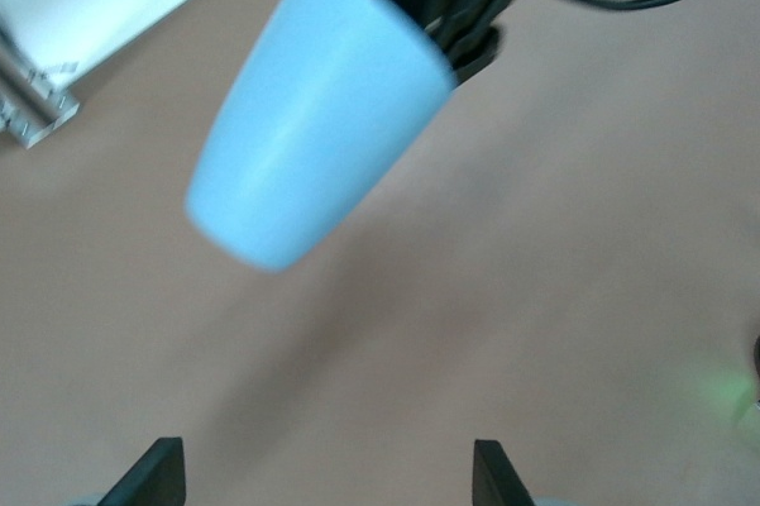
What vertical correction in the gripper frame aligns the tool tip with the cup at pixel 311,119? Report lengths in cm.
You'd move 14.9 cm up.

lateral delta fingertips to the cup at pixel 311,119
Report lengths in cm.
Maybe 1.9 cm left.

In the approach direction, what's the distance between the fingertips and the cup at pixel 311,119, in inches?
The cup at pixel 311,119 is 5.6 in ahead.

